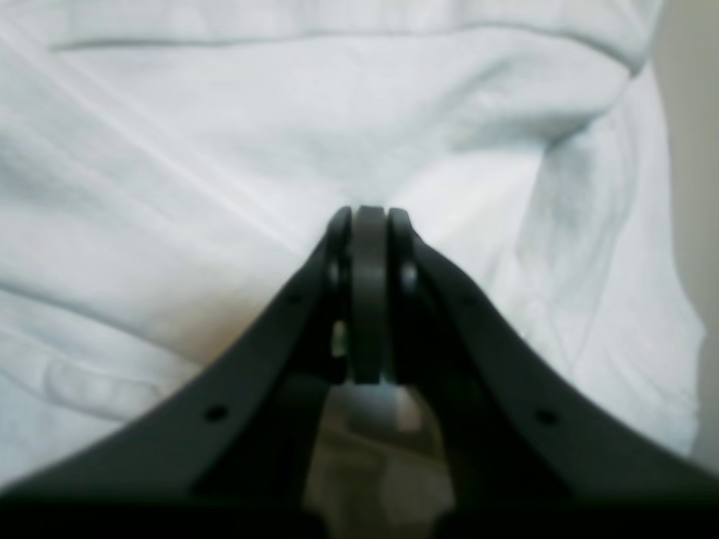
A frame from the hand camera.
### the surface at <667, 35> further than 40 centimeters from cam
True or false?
false

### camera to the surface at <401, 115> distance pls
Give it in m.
0.132

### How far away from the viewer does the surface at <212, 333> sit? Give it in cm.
12.9

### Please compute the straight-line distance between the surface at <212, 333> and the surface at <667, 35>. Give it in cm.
20.2

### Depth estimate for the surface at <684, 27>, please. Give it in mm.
154

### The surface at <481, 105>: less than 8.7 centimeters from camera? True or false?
false

